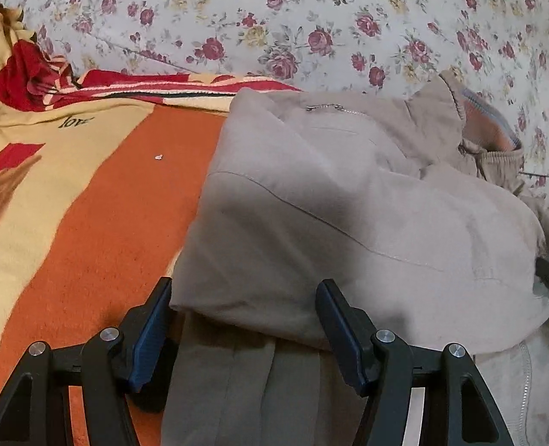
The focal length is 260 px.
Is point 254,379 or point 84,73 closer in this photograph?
point 254,379

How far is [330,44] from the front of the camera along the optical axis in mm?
220

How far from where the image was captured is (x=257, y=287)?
106mm

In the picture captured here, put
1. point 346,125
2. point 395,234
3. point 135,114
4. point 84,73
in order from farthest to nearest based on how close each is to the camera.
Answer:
point 84,73, point 135,114, point 346,125, point 395,234

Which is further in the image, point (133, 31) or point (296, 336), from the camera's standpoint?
point (133, 31)

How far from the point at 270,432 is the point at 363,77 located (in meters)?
0.29

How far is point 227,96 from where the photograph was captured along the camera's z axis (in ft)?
0.76

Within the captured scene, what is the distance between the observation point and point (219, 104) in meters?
0.23

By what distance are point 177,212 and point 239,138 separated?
5.7 cm

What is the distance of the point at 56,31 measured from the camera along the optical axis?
0.639 ft

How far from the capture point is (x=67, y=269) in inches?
4.21

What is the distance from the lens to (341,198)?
0.441ft

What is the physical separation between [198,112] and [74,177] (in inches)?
5.03

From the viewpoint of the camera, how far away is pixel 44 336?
83mm

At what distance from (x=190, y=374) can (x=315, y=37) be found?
29.0 centimetres

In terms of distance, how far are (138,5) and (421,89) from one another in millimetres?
331

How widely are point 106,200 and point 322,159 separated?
0.13 meters

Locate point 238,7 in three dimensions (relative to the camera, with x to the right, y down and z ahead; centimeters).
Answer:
(-3.0, -22.4, 20.5)

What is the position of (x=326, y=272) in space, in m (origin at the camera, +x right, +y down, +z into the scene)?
(0.024, 0.023, 0.118)

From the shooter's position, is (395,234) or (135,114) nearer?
(395,234)

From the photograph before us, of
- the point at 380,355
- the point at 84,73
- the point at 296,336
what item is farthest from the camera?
the point at 84,73

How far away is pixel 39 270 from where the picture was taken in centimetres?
10.1

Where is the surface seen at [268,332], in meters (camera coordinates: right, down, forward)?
(-0.002, 0.044, 0.101)
